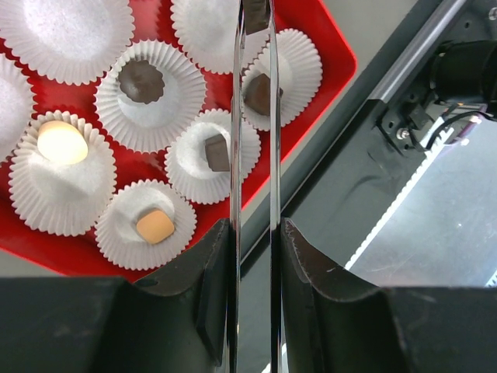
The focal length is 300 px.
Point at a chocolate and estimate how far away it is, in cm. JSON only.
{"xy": [142, 83], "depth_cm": 21.1}
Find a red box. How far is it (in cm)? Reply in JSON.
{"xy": [67, 256], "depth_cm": 20.6}
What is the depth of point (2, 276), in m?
0.231
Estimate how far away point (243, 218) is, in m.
0.308
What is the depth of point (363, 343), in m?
0.040
